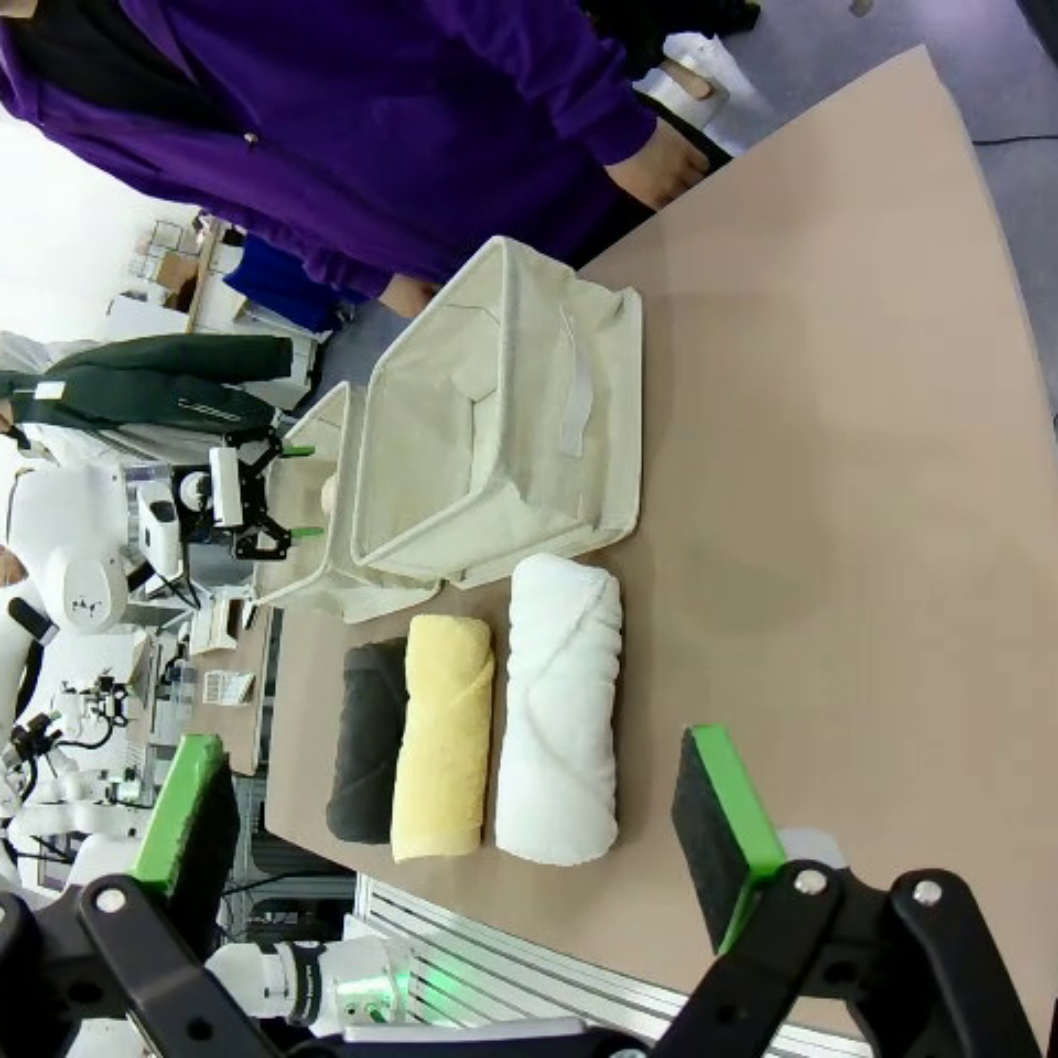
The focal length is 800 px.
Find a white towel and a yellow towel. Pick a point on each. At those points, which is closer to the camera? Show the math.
White towel: at (567, 616), depth: about 54.5 cm
Yellow towel: at (439, 787), depth: about 66.4 cm
Comparison: 54.5 < 66.4
Closer to the camera: white towel
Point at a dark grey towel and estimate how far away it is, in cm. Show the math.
Location: (375, 688)
Edge pixels: (356, 840), (380, 643)
Apparent span = sqrt((380 - 356)^2 + (840 - 643)^2) = 198 px
Physical span: about 20.9 cm
Distance = focal length * physical span / apparent span = 800 * 20.9 / 198 = 84.4 cm
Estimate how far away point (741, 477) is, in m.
0.505
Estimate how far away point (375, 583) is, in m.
0.833
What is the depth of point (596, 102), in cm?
54.7
